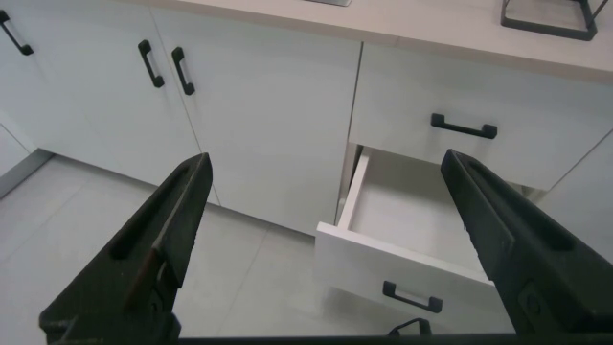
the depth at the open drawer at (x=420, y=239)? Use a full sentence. The camera sees the open drawer at (x=420, y=239) at a depth of 69.9 centimeters.
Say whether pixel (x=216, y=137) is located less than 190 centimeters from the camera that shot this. Yep
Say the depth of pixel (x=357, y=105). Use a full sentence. Pixel (x=357, y=105) appears at a camera distance of 56.9 centimeters.
